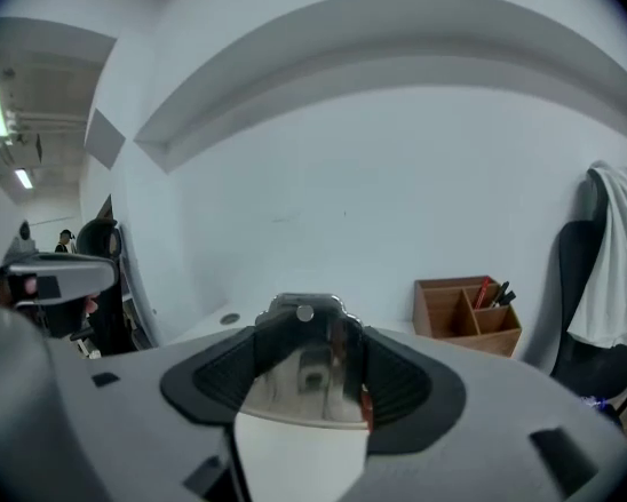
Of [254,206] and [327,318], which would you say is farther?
[254,206]

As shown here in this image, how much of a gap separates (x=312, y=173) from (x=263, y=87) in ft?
1.080

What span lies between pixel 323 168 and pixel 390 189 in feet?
0.564

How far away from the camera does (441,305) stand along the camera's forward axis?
0.350 m

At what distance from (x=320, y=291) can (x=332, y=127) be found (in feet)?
1.458

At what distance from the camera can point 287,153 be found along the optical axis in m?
0.425

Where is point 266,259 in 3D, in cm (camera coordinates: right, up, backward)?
(-15.0, -2.6, -53.3)

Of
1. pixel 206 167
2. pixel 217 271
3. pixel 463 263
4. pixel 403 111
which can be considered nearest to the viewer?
pixel 403 111

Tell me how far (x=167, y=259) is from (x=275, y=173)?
2.091 feet

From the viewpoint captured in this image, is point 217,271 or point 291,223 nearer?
point 291,223

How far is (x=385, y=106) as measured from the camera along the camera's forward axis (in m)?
0.320

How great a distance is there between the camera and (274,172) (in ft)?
1.480

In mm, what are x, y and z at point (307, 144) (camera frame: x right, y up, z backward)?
(-15, 276, -403)

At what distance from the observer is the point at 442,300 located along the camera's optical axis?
13.70 inches

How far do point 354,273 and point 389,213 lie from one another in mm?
180

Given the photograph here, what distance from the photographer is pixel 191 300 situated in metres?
0.738

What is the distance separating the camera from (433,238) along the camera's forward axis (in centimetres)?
36.8

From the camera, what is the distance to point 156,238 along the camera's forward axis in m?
0.590

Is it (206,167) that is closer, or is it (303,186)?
(303,186)

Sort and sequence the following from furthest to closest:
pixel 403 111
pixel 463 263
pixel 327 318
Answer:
pixel 463 263
pixel 403 111
pixel 327 318

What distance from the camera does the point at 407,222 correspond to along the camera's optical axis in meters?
0.379

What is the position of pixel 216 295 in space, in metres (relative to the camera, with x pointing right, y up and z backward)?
(-0.412, -0.194, -0.669)

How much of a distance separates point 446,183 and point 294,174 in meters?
0.377
